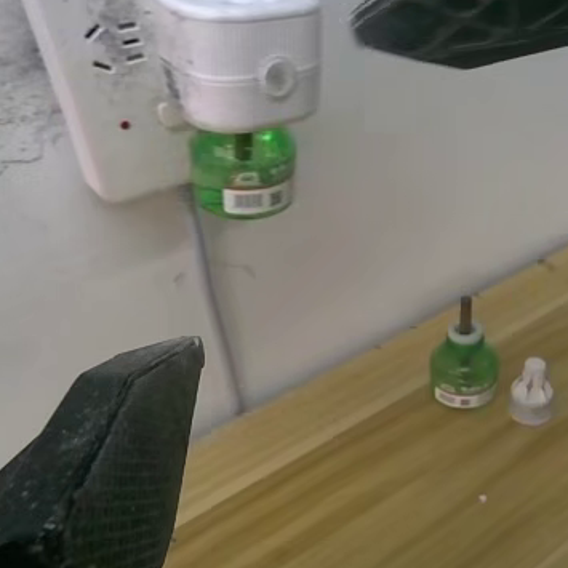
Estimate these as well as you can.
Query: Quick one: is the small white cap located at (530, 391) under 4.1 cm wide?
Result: Yes
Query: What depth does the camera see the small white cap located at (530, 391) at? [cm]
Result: 39.4 cm from the camera.
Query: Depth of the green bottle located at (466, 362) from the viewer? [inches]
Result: About 16.2 in from the camera.
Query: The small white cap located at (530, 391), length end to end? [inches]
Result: My estimate is 1.6 in.
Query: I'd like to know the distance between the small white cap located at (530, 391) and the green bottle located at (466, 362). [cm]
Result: I get 4.4 cm.
